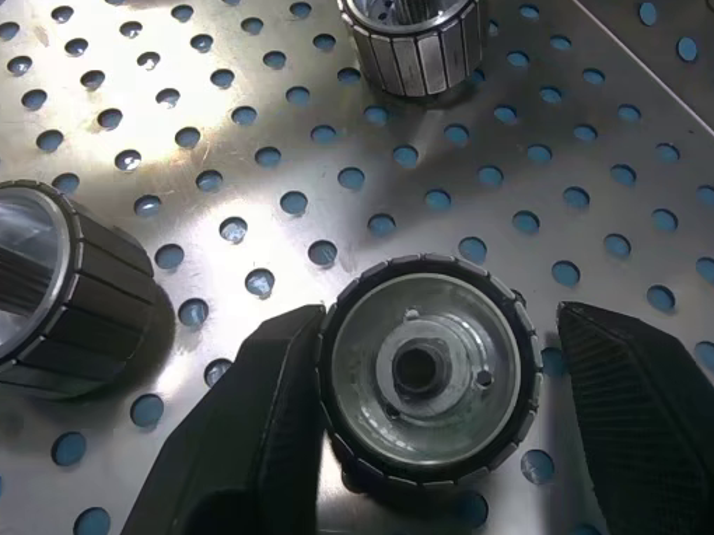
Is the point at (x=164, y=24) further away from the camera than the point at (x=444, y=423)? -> Yes
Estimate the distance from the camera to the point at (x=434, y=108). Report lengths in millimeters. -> About 137 mm
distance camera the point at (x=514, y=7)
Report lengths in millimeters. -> About 152 mm
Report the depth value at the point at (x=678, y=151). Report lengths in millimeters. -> About 129 mm
